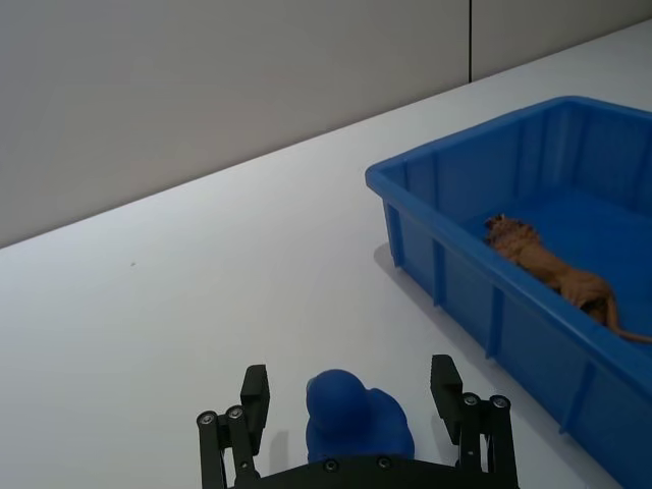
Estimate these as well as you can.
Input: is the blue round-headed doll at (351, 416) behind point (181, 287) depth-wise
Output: no
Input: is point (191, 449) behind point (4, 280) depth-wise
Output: no
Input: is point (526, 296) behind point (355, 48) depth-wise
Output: no
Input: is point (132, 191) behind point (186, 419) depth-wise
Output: yes
